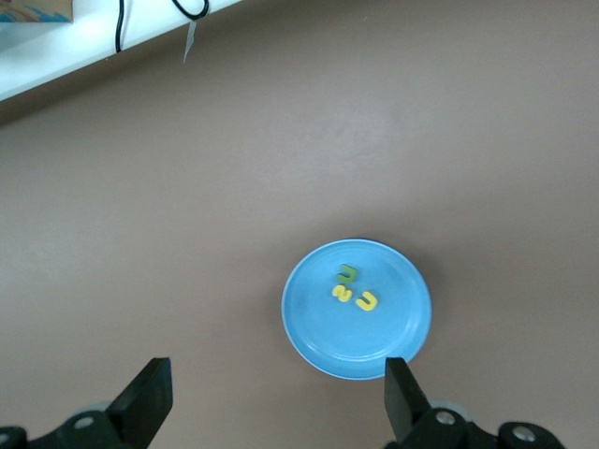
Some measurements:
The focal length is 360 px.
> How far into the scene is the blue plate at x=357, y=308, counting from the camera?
The range from the camera to the blue plate at x=357, y=308 is 0.502 metres.
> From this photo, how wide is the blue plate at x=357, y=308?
The breadth of the blue plate at x=357, y=308 is about 0.197 metres.
